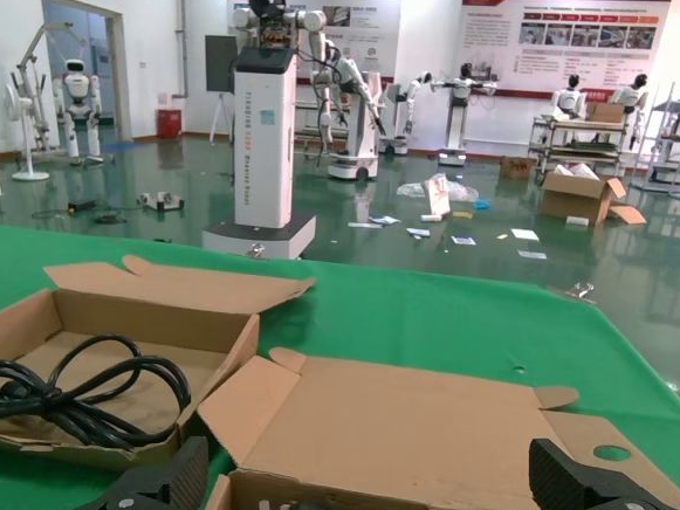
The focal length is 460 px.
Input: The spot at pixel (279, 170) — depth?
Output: approx. 255.4 centimeters
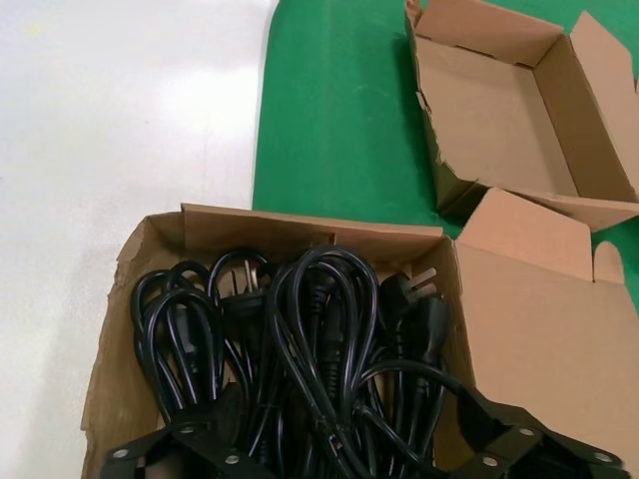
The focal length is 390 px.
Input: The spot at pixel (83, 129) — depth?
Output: approx. 29.8 centimeters
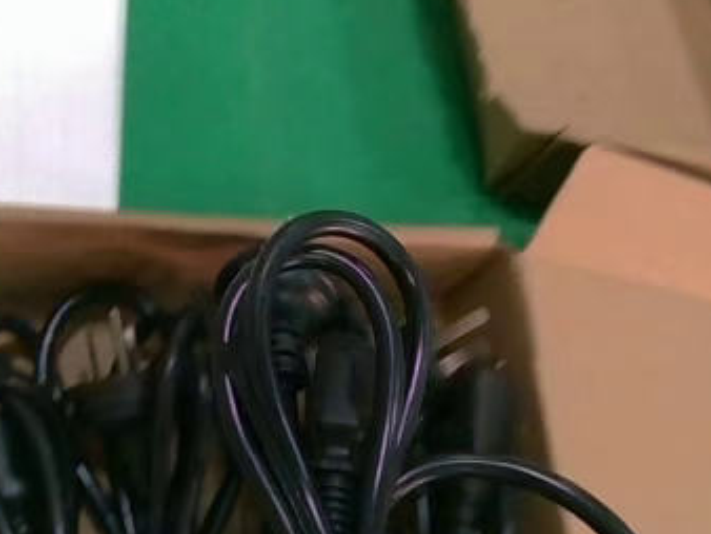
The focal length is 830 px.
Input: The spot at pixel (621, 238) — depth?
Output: approx. 33.3 centimeters
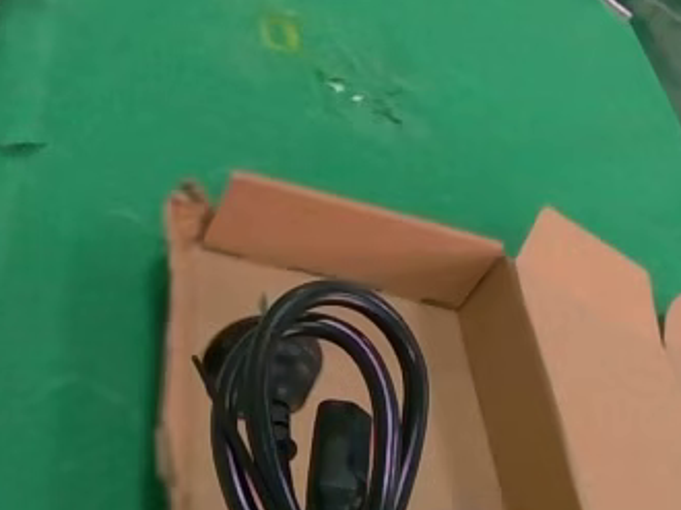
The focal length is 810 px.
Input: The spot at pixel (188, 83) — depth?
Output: approx. 54.2 centimeters
